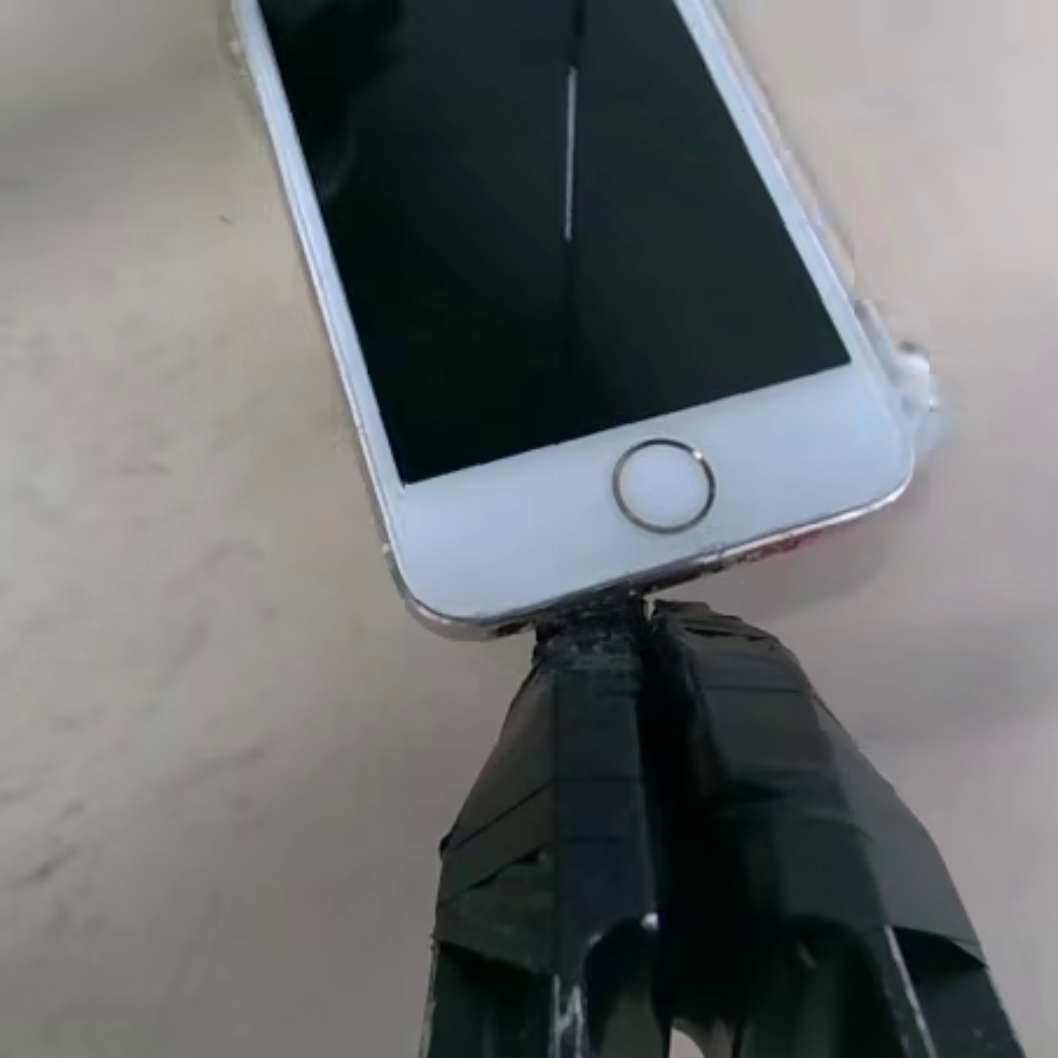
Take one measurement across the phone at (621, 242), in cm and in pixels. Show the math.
Real size ~ 5.8 cm
Endpoints: (328, 328), (794, 192)
Size in pixels = sqrt((794 - 328)**2 + (328 - 192)**2) = 485 px
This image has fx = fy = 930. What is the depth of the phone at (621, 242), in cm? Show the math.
Distance from the camera = focal length * real size / size in pixels = 930 * 5.8 / 485 = 11.1 cm
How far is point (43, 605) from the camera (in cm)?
10.8
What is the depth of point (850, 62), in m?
0.13
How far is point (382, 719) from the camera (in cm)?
10.7
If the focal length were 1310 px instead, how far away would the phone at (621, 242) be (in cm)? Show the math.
Distance from the camera = focal length * real size / size in pixels = 1310 * 5.8 / 485 = 15.7 cm
